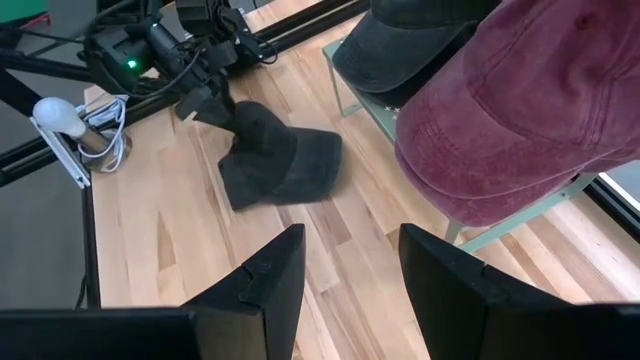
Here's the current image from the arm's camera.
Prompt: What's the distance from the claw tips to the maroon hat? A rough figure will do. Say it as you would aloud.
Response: eight inches

